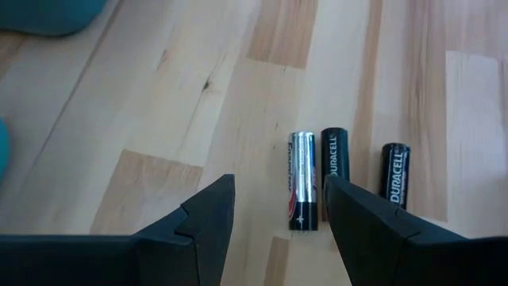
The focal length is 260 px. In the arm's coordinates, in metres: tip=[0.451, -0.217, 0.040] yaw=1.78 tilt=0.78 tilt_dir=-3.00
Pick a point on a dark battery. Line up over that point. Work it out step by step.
Dark battery: at (334, 148)
Going straight down, the gripper lands at: (273, 203)
Gap right in the image ≈ 0.030 m
Gap up in the image ≈ 0.024 m
Image right, in the arm's axes = (cos(yaw), sin(yaw)) = (cos(1.78), sin(1.78)) = (-0.208, 0.978)
Image up, in the arm's axes = (-sin(yaw), cos(yaw)) = (-0.978, -0.208)
Move = gap right × image right + gap up × image up = 0.030 × (-0.208, 0.978) + 0.024 × (-0.978, -0.208) = (-0.030, 0.024) m
Target = tip + move = (0.451, -0.217) + (-0.030, 0.024) = (0.421, -0.193) m
Length of the move = √((-0.030)² + 0.024²) = 0.038 m
Lined up before moving (within 0.02 m)? 0.038 ≥ 0.02, so no
